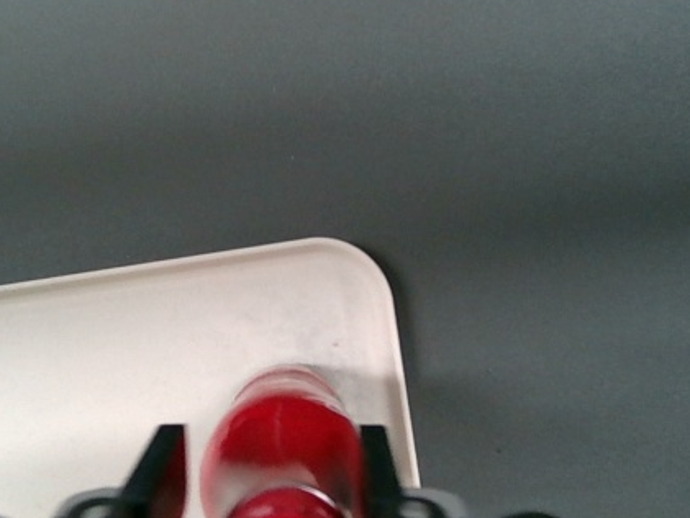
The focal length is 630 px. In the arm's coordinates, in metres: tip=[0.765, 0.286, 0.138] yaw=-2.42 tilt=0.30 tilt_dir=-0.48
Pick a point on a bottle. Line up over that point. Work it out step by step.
Bottle: pixel (281, 461)
Going straight down, the gripper lands at: (262, 458)
Error right in the picture ≈ 0.007 m
Error up in the picture ≈ 0.002 m
Picture right, in the arm's axes = (cos(yaw), sin(yaw)) = (cos(-2.42), sin(-2.42)) = (-0.751, -0.661)
Picture up, in the arm's axes = (-sin(yaw), cos(yaw)) = (0.661, -0.751)
Move = error right · picture right + error up · picture up = 0.007 · (-0.751, -0.661) + 0.002 · (0.661, -0.751) = (-0.004, -0.006) m
Target = tip + move = (0.765, 0.286) + (-0.004, -0.006) = (0.761, 0.280) m
Length of the move = √((-0.004)² + (-0.006)²) = 0.007 m
Lined up before the move (within 0.02 m)? 0.007 < 0.02, so yes
